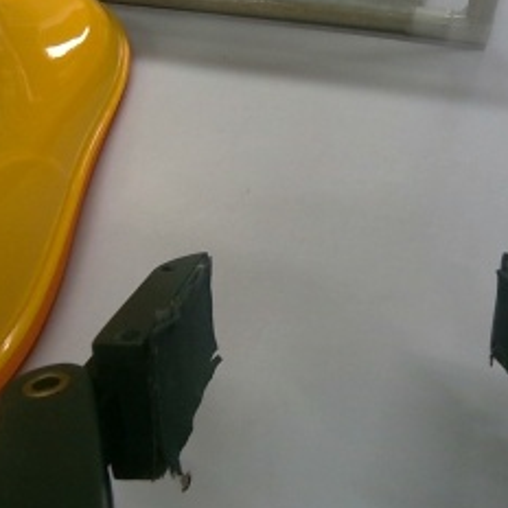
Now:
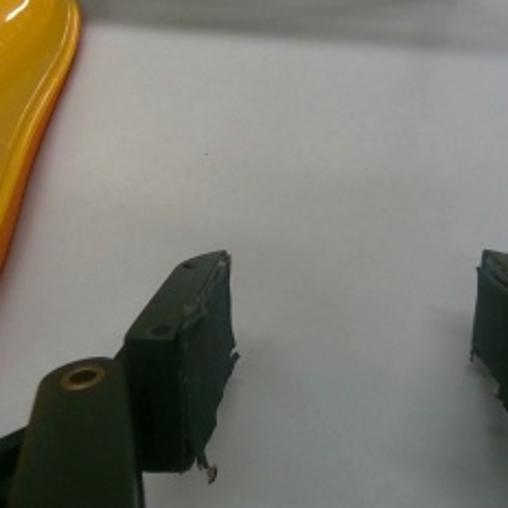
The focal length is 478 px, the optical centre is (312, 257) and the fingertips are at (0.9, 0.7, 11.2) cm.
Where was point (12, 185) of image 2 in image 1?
[71, 213]
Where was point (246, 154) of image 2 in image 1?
[285, 191]
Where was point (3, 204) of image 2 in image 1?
[63, 232]
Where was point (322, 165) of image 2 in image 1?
[356, 203]
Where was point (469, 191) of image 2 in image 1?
[491, 227]
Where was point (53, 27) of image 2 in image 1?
[107, 61]
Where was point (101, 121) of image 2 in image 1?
[149, 154]
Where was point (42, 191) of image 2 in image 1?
[94, 220]
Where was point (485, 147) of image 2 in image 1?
[507, 190]
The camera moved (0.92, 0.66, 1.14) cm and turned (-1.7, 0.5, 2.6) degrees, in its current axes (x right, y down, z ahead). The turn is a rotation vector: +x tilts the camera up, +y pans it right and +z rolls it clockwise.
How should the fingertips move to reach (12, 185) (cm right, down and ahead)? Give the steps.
Match in image 1: (71, 213)
Lens distortion: small
Without the rotation = (71, 213) rotated by (1.7, -0.5, -2.6) degrees = (63, 210)
Parallax in x = 63 - 12 = 51 px
Pixels from centre = 63 - 312 = -249 px
Depth = (focal length * move right - pixels from centre * move ahead) / parallax = (478 * 0.92 - (-249) * 1.14) / 51 = (439.76 - (-283.86)) / 51 = 723.62 / 51 = 14.2 cm
Right of the camera = (x - centre x) * depth / focal length = (12 - 312) * 14.2 / 478 = -8.9 cm
Down from the camera = (y - centre y) * depth / focal length = (185 - 257) * 14.2 / 478 = -2.1 cm
Offset = (right, down, depth) - fingertips = (-8.9, -2.1, 14.2) - (0.9, 0.7, 11.2) = (-9.8, -2.8, 3.0) cm
Between the fingers? no
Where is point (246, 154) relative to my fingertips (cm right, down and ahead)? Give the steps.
Match in image 1: (285, 191)
Lens distortion: small
Without the rotation = (285, 191) rotated by (1.7, -0.5, -2.6) degrees = (277, 178)
Parallax in x = 277 - 246 = 31 px
Pixels from centre = 277 - 312 = -35 px
Depth = (focal length * move right - pixels from centre * move ahead) / parallax = (478 * 0.92 - (-35) * 1.14) / 31 = (439.76 - (-39.9)) / 31 = 479.66 / 31 = 15.5 cm
Right of the camera = (x - centre x) * depth / focal length = (246 - 312) * 15.5 / 478 = -2.1 cm
Down from the camera = (y - centre y) * depth / focal length = (154 - 257) * 15.5 / 478 = -3.3 cm
Offset = (right, down, depth) - fingertips = (-2.1, -3.3, 15.5) - (0.9, 0.7, 11.2) = (-3.0, -4.0, 4.3) cm
Between the fingers? no
